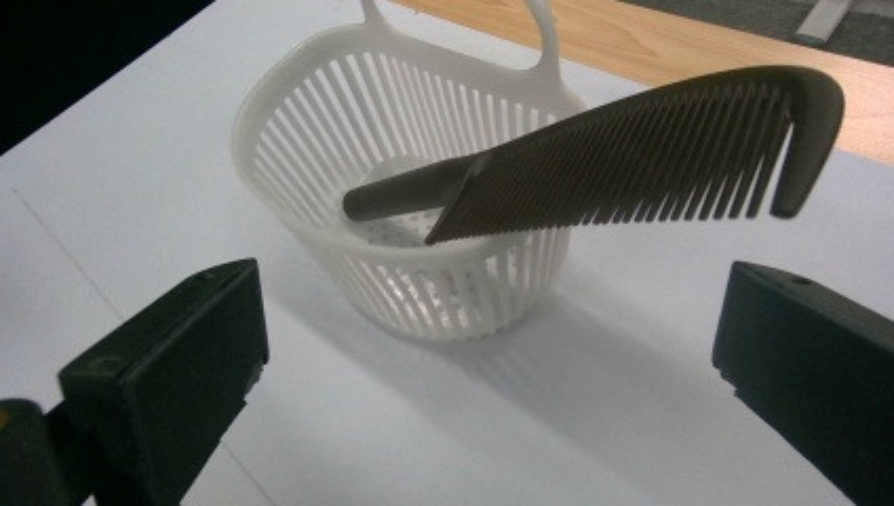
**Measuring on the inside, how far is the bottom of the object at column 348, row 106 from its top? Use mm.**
92

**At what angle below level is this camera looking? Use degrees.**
58

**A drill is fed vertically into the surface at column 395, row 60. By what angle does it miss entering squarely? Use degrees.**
89

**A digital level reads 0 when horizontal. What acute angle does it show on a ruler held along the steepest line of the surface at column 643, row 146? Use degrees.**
33

